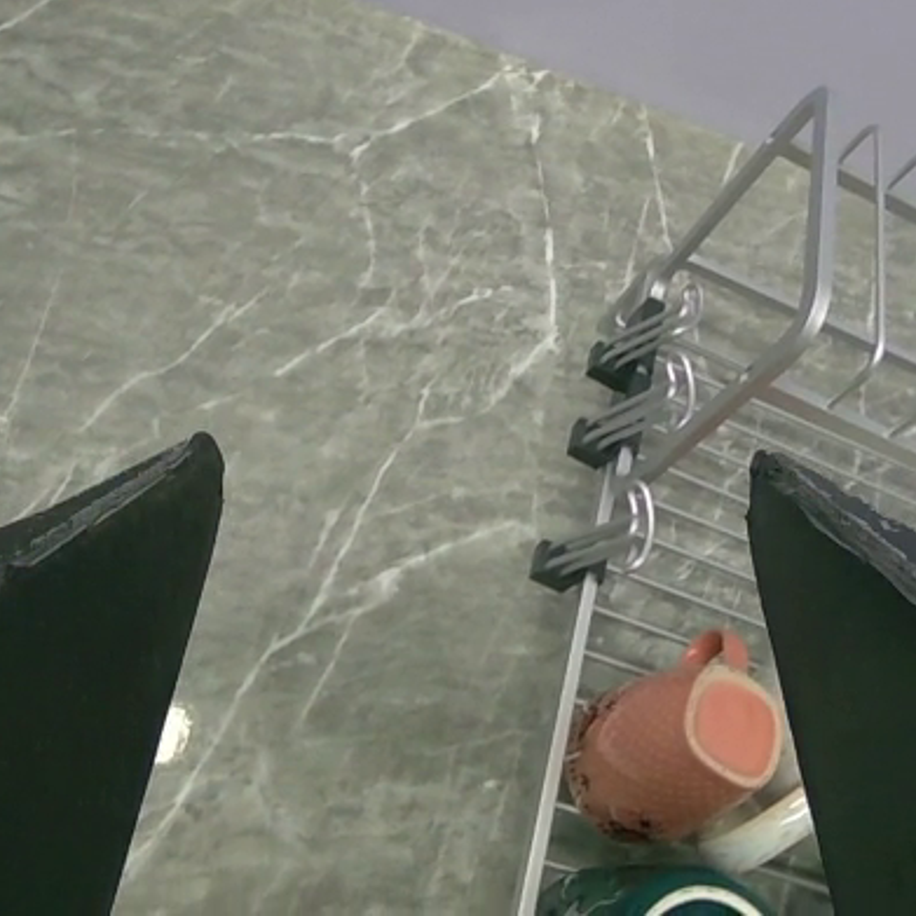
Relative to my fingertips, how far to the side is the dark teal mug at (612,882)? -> right 4.1 centimeters
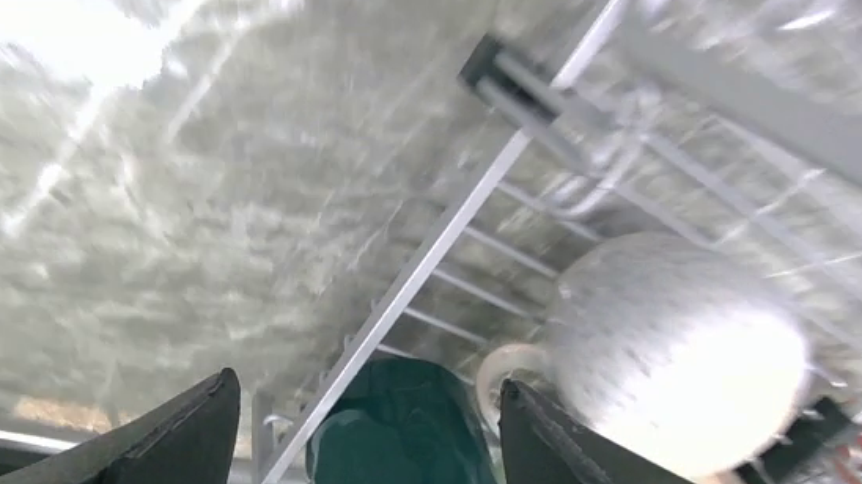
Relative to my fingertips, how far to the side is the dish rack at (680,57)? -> right 8.0 centimeters
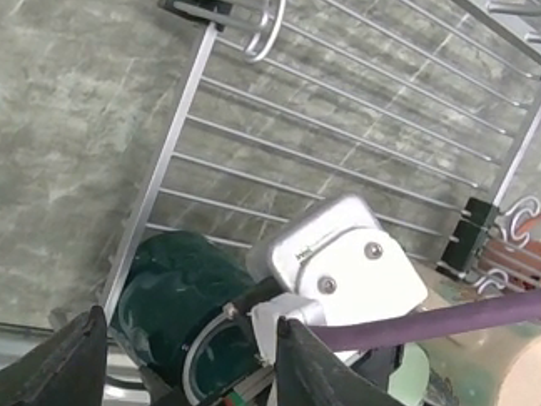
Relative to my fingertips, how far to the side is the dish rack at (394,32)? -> right 13.5 centimeters
